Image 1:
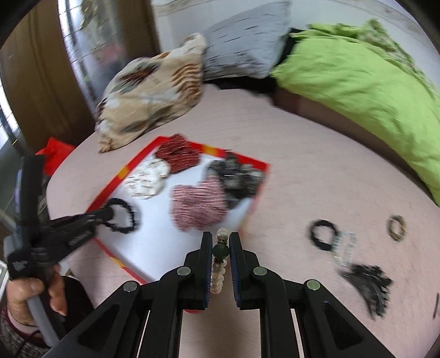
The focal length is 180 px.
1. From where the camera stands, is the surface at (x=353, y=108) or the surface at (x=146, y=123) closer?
the surface at (x=353, y=108)
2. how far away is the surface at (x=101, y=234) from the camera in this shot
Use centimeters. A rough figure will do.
25 centimetres
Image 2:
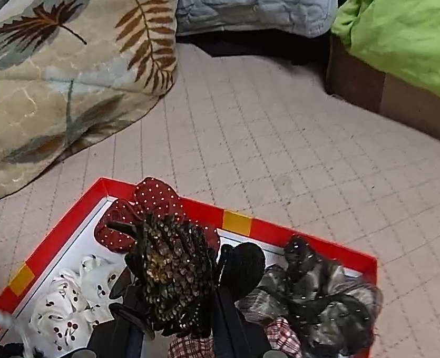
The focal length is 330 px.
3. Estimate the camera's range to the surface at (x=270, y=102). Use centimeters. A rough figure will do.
46 centimetres
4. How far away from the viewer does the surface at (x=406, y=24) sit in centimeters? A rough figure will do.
33 centimetres
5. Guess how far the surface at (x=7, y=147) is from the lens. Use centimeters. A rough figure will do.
30 centimetres
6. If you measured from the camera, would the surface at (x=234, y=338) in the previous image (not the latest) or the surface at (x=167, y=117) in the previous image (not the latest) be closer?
the surface at (x=234, y=338) in the previous image (not the latest)
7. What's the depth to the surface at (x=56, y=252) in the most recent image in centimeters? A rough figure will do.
25 centimetres
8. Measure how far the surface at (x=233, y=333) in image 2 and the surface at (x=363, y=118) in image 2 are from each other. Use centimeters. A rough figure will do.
44 centimetres
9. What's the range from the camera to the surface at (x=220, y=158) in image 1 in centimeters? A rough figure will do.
35 centimetres
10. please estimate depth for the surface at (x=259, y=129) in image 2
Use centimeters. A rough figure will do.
41 centimetres
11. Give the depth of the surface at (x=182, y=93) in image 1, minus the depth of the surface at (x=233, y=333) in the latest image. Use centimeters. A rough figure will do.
38 centimetres
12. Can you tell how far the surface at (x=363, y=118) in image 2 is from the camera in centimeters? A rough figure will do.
45 centimetres
